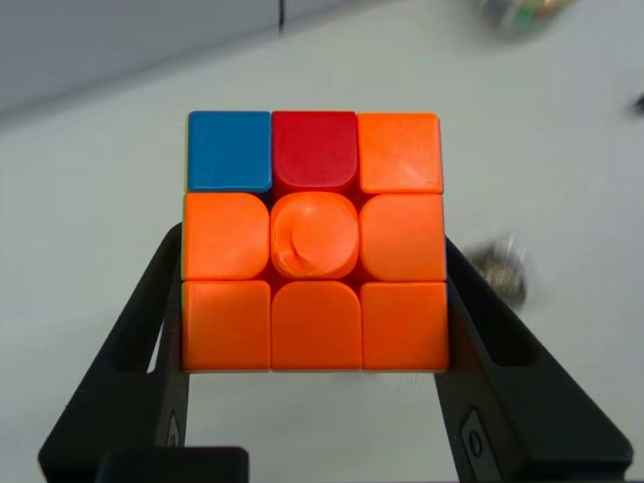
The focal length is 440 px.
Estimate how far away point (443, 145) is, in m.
0.305
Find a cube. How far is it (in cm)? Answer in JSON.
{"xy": [314, 241], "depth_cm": 10.0}
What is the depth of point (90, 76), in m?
0.301
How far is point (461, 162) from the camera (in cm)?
30.2
